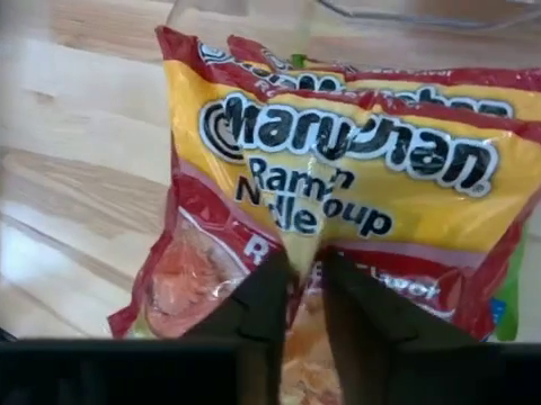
(1) Work out how far point (268,132) is from the camera's viewpoint. I need it in cm.
Solution: 11 cm
(2) Quick one: depth of point (43,200) (cm)?
Solution: 36 cm
(3) Depth estimate for point (107,66), please. I need it in cm.
Solution: 29 cm
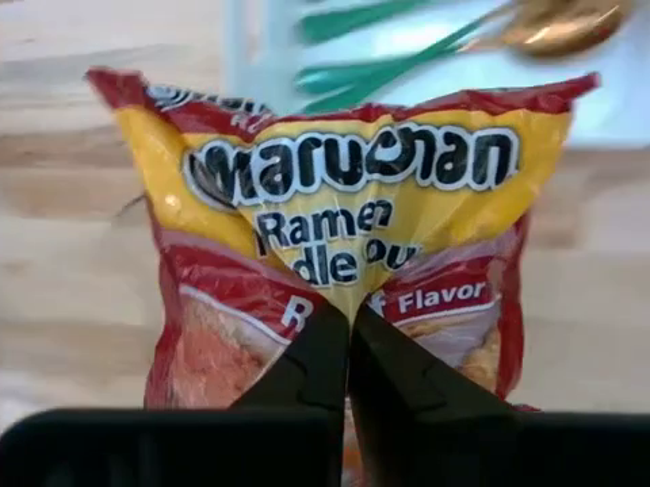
(4) Work out how far point (127,382) is from the camera's viewpoint. I need it in cm.
Solution: 38 cm
(5) Quick one: depth of point (264,188) (cm)?
Solution: 11 cm
(6) Depth estimate for point (29,25), please. I need it in cm.
Solution: 34 cm
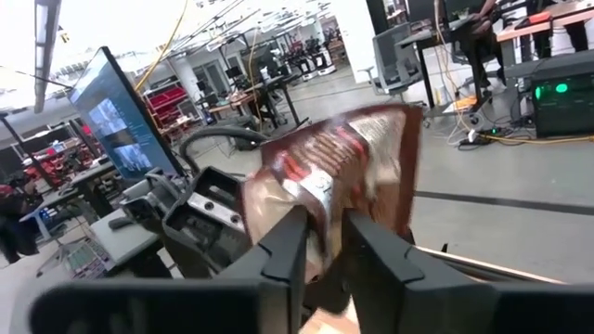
(7) Work out how far point (488,236) is from the camera's viewpoint. I need it in cm.
Solution: 180 cm
(8) Quick one: depth of point (497,60) (cm)?
Solution: 312 cm
(9) Depth estimate for point (316,57), please. I need it in cm.
Solution: 531 cm
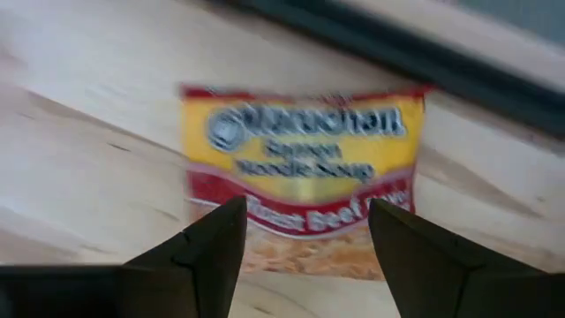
(10) Work out how far point (146,255) is from the camera's viewpoint. I need it in cm.
Solution: 6 cm
(11) Quick one: depth of point (500,232) (cm)?
Solution: 18 cm
(12) Depth estimate for point (508,168), please. I need it in cm.
Solution: 18 cm
